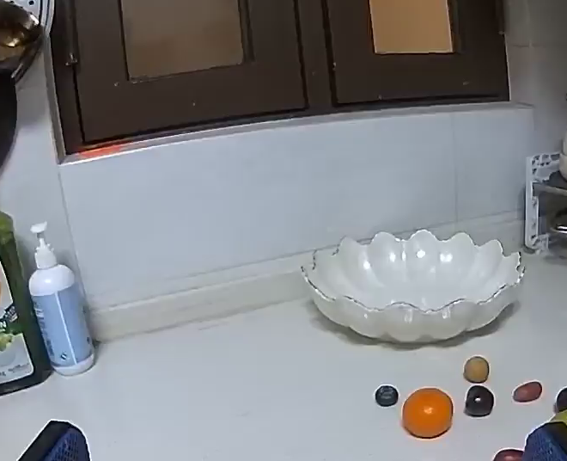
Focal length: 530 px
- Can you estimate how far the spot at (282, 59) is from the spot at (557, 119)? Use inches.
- 20.3 in
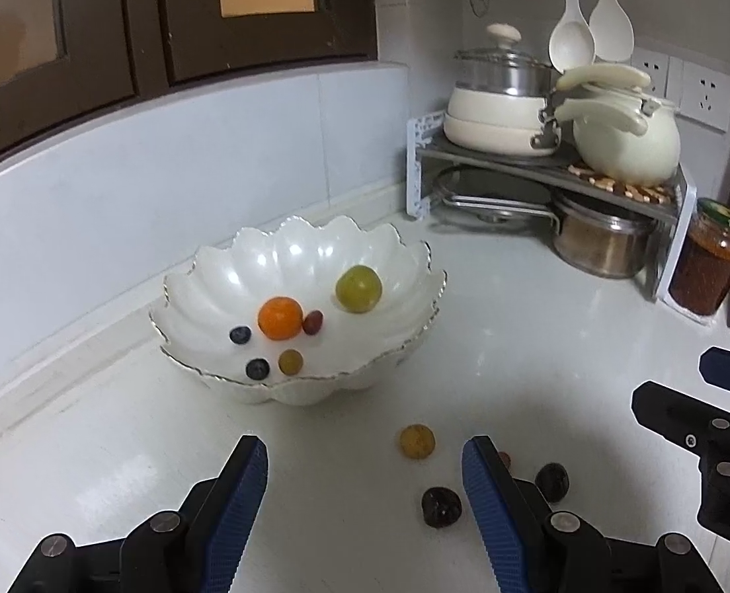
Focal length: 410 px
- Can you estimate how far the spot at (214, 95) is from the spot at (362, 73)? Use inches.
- 9.1 in
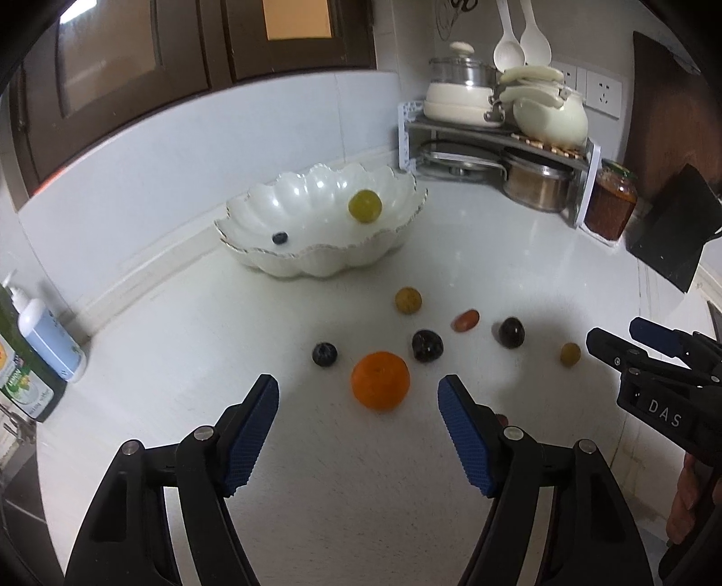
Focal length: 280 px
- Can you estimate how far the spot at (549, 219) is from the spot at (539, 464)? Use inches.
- 20.3 in
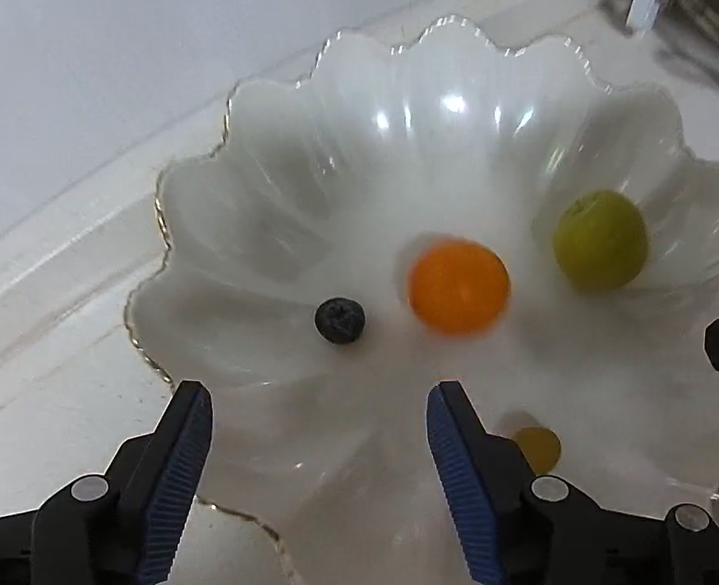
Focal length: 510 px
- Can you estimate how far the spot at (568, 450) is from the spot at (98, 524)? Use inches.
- 7.8 in
